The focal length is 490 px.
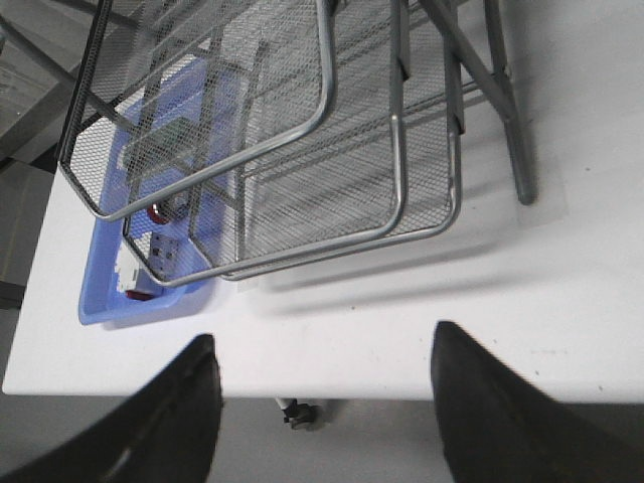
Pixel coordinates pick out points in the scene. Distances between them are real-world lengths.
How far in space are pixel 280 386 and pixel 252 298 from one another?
9.7cm

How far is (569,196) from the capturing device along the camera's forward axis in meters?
0.301

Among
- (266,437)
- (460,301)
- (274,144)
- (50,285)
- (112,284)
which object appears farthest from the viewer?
(266,437)

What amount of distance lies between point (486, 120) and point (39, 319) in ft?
2.488

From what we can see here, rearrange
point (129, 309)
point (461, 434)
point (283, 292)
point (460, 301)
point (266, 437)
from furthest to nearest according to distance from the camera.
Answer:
1. point (266, 437)
2. point (129, 309)
3. point (283, 292)
4. point (460, 301)
5. point (461, 434)

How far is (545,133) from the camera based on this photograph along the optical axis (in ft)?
1.062

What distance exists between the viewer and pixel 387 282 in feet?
1.220

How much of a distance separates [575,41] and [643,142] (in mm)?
90

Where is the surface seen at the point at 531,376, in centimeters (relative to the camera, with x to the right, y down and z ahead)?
(12.1, 8.4, 28.5)

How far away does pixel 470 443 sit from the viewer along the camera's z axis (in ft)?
0.293

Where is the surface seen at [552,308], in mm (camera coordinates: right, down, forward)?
(135, 45, 288)

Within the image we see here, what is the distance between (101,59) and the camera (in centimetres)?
41.8

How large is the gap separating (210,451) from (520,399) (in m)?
0.061

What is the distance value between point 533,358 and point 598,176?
0.113 meters

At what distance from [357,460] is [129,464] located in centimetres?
124.2

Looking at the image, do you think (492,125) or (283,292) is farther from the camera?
(283,292)

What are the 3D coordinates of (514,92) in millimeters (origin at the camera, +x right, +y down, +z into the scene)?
(137, -96, 349)

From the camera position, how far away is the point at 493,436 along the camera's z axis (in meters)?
0.078

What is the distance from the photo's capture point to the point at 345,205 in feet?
1.333

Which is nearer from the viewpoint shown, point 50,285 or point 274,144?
point 274,144

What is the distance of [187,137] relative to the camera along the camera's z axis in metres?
0.340

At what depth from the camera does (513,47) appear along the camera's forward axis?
0.361 metres

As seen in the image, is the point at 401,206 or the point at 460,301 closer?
the point at 401,206
